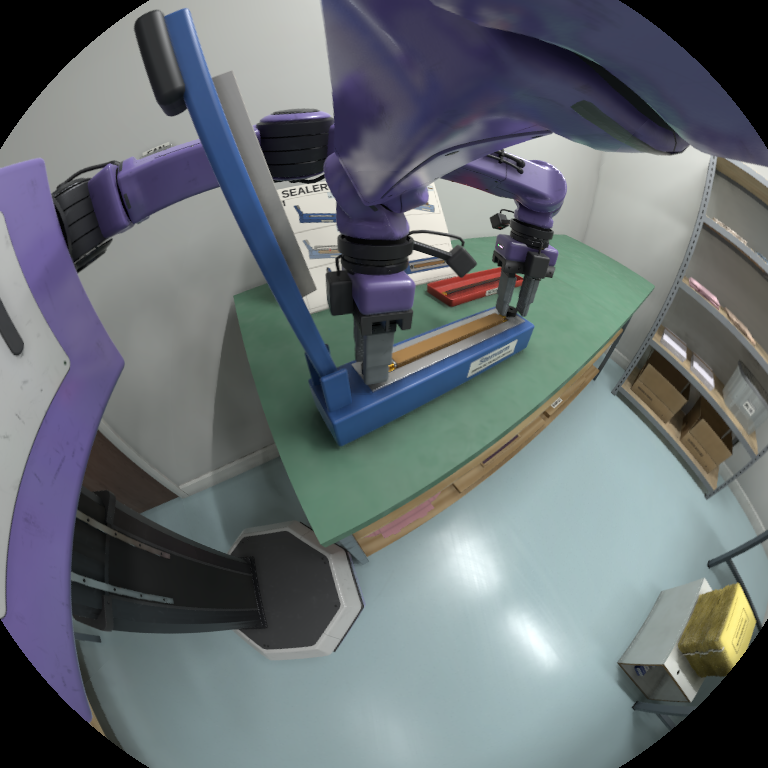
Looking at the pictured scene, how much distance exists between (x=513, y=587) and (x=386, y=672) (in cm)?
59.0

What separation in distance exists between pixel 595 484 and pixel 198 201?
1.92 m

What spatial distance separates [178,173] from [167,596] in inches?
24.81

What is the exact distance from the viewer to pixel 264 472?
3.795ft

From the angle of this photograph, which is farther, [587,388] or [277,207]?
[587,388]

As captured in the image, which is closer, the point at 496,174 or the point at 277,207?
the point at 277,207

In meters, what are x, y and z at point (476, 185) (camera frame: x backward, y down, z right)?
(-0.286, -0.271, 0.126)

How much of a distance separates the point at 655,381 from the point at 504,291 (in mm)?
1743

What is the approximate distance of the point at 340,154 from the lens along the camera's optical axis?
116 millimetres

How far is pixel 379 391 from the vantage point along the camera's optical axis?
32.8cm

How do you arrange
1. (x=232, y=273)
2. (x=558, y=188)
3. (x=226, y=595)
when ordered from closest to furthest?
(x=558, y=188), (x=226, y=595), (x=232, y=273)

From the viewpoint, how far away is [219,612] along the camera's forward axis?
381 millimetres

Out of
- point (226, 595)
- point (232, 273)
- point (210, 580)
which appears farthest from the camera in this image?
point (232, 273)

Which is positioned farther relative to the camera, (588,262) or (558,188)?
(588,262)

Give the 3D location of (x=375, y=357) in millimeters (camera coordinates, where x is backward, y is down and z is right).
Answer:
(-284, -28, -9)

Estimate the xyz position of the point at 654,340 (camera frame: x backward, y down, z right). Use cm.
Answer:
(-104.4, -26.4, 164.0)

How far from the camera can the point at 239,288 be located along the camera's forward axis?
669 millimetres

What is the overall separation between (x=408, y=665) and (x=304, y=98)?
5.799 feet

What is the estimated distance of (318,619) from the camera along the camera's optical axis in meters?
0.56

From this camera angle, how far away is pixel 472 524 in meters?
0.99

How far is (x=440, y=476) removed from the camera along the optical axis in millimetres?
313

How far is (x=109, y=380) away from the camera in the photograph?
6.39 inches

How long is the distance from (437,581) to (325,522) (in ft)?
2.83
